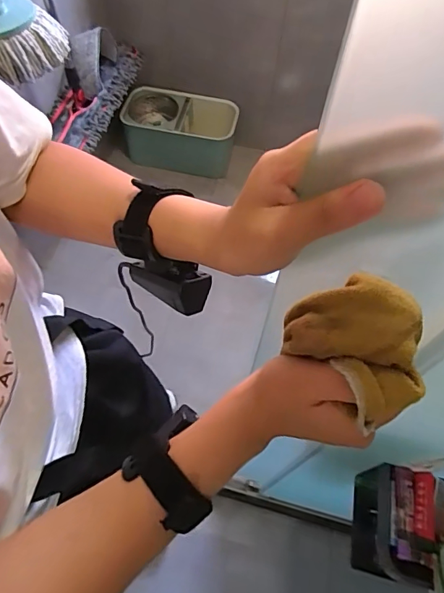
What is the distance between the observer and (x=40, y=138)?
0.333m

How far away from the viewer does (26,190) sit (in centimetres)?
34.3

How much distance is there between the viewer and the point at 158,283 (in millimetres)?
347

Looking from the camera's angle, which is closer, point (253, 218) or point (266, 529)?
point (253, 218)

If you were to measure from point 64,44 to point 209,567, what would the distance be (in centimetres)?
145.9

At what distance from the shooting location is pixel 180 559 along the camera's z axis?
56.06 inches

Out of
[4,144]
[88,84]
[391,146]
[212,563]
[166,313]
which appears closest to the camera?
[391,146]

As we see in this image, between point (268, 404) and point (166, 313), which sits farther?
point (166, 313)

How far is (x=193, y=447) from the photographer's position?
12.63 inches

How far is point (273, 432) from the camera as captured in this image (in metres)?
0.329

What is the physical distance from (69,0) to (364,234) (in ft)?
5.197

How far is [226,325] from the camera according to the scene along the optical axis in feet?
5.043

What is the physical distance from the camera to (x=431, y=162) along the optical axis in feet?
0.586

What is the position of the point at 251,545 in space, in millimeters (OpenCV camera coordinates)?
(89, 677, 1420)

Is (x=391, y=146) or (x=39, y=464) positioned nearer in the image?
(x=391, y=146)

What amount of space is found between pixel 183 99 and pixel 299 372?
1.711m

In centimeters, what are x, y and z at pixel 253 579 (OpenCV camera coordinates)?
(9.1, 74.3, 138.6)

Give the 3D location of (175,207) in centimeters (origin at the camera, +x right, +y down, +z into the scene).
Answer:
(-3.2, -6.4, 29.0)

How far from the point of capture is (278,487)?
1287 mm

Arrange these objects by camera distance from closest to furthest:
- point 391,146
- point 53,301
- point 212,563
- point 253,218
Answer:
point 391,146 → point 253,218 → point 53,301 → point 212,563

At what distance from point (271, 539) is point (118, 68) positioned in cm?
156.5

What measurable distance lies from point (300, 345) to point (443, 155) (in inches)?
5.79

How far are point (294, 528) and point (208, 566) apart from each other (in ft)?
0.867
